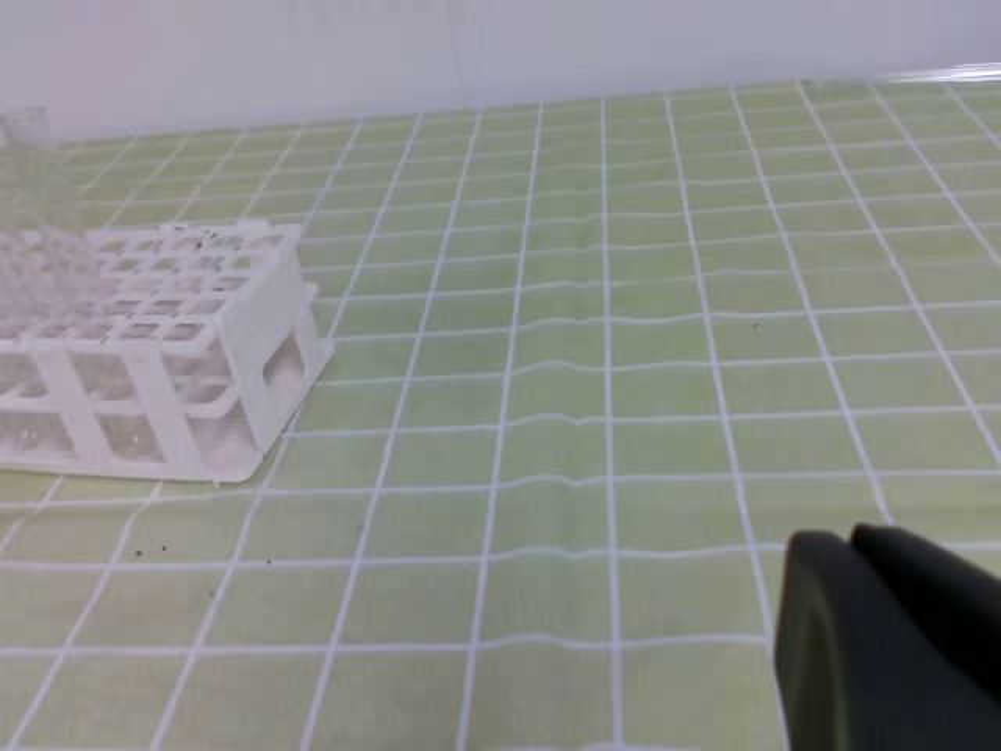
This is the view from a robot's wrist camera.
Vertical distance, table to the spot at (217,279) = 6.9 centimeters
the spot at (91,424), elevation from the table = 2.2 centimeters
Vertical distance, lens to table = 24.3 centimeters
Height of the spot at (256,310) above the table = 5.9 centimeters
